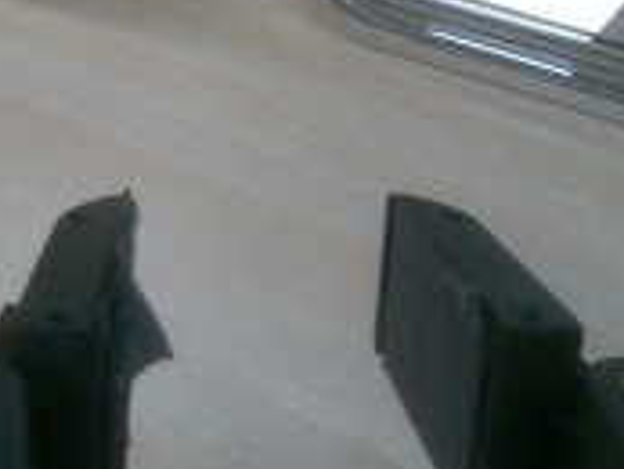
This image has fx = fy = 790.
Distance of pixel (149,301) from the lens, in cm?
About 16.1 centimeters.
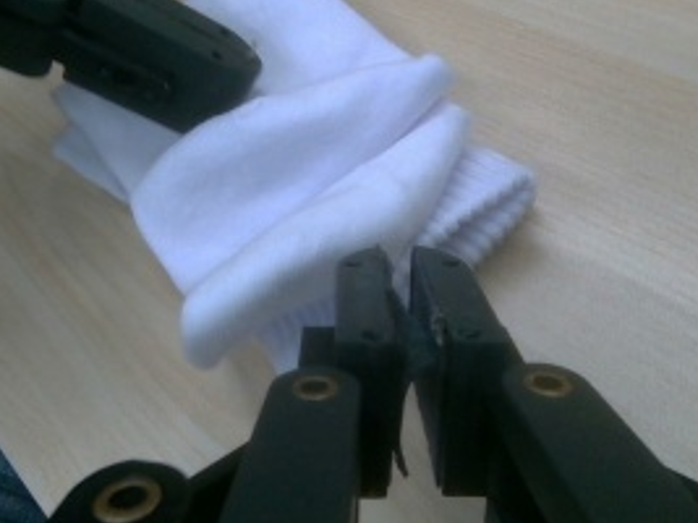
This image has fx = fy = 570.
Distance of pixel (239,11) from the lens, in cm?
About 16.7 centimeters.
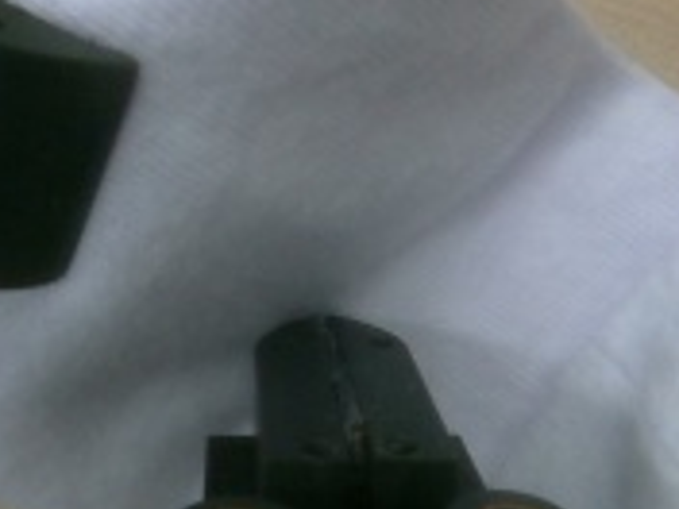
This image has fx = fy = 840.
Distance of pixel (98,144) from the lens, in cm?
About 6.7 centimeters.
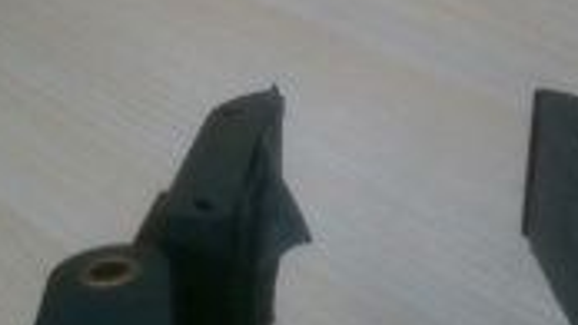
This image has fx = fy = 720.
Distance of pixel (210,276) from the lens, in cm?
About 7.5 centimeters.
